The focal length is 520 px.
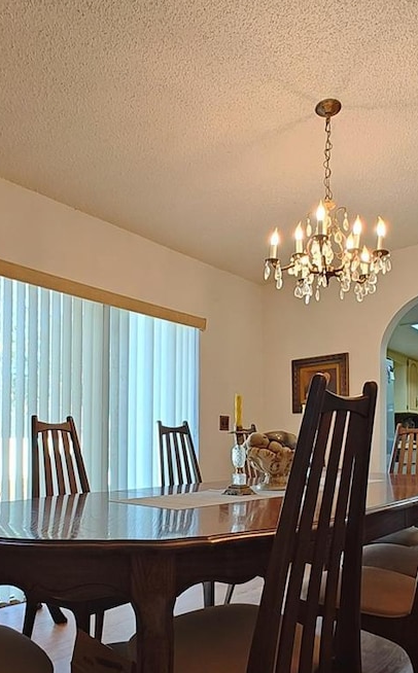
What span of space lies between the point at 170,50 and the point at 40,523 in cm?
179

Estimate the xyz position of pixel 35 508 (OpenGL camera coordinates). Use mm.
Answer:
(-557, -558, -1644)

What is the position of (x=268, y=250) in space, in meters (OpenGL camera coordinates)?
(0.48, 0.68, -4.26)

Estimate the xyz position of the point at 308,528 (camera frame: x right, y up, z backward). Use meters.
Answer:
(0.21, -0.40, -1.03)

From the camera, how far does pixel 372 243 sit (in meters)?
4.01

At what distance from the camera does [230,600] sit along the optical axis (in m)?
2.78

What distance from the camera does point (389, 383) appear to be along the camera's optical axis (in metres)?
5.26

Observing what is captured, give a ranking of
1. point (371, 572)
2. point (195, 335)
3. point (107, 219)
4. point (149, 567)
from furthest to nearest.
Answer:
1. point (195, 335)
2. point (107, 219)
3. point (371, 572)
4. point (149, 567)

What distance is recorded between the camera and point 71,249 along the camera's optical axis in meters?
3.50

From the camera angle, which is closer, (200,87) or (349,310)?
(200,87)

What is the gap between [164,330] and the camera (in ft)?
13.6

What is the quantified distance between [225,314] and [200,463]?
1355 mm

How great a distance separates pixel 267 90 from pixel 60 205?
1673 mm

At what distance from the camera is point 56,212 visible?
345 cm

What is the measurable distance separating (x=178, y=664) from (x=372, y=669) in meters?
1.34

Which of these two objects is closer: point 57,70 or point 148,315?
point 57,70

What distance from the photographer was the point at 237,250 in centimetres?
426

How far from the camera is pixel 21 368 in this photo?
318 centimetres

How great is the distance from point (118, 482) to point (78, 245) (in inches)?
64.8

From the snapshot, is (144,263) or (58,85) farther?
(144,263)

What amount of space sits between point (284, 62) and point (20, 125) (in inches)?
51.6

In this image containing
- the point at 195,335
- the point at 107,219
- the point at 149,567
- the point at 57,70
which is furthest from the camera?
the point at 195,335

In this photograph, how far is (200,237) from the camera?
4.00 metres
